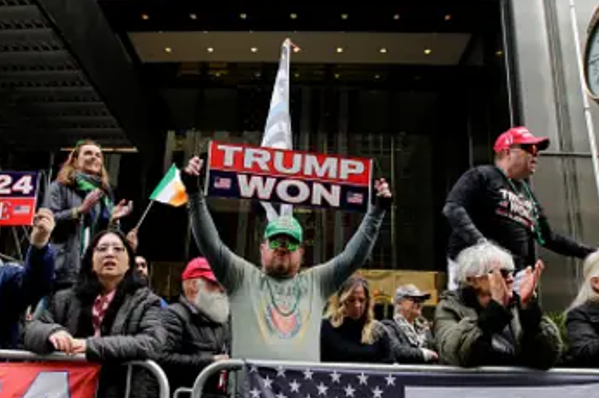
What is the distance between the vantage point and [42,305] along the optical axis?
3.60 m

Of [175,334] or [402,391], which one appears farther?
[175,334]

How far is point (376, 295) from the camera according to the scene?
13.5 meters

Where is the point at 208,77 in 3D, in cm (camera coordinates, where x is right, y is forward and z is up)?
(-221, 1449, 289)

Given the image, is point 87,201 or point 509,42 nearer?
point 87,201

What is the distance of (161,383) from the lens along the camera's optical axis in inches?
117

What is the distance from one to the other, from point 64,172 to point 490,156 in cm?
893

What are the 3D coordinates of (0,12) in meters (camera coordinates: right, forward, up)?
(-4.08, 8.08, 2.53)

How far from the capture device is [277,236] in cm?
370

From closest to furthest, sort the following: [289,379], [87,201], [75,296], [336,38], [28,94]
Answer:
[289,379] < [75,296] < [87,201] < [28,94] < [336,38]

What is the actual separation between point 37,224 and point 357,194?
197 cm

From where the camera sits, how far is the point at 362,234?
3.85 metres

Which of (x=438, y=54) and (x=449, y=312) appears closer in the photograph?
(x=449, y=312)

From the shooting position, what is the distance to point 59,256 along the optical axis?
4.84 metres

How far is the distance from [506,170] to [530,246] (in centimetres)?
61

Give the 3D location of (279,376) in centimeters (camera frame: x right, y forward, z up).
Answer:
(-10, 298, -90)

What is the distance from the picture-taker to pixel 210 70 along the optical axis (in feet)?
47.6

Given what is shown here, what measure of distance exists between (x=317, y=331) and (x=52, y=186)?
281 cm

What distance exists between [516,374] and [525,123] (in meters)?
8.62

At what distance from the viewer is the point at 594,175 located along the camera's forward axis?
424 inches

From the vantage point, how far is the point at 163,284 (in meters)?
12.9

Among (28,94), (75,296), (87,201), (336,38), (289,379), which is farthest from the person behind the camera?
(336,38)

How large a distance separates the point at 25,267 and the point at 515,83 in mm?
9788
